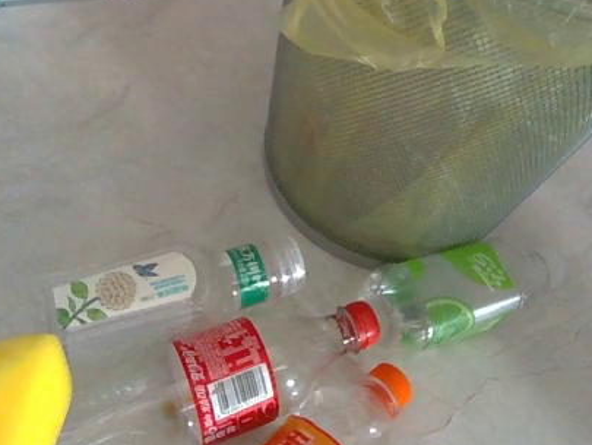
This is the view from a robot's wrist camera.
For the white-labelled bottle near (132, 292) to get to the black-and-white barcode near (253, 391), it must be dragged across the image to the right.
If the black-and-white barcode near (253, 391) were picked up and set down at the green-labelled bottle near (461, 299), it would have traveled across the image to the right.
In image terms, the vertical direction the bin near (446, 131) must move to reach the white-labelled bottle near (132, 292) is down.
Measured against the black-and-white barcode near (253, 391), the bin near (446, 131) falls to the right in the image.
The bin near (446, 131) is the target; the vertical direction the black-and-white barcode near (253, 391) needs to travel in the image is up.
